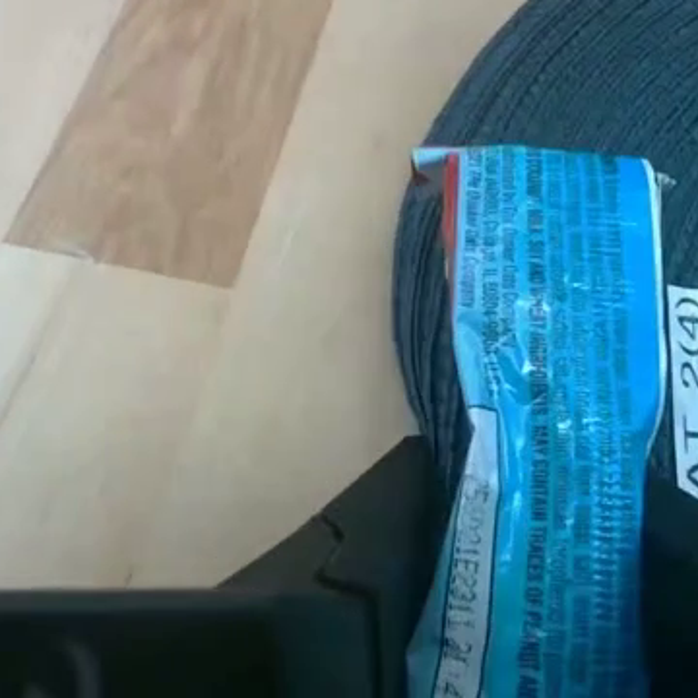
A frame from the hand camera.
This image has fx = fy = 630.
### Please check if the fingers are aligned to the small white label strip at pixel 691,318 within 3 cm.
no

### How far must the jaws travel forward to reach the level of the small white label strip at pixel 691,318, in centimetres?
2.1 cm or so.

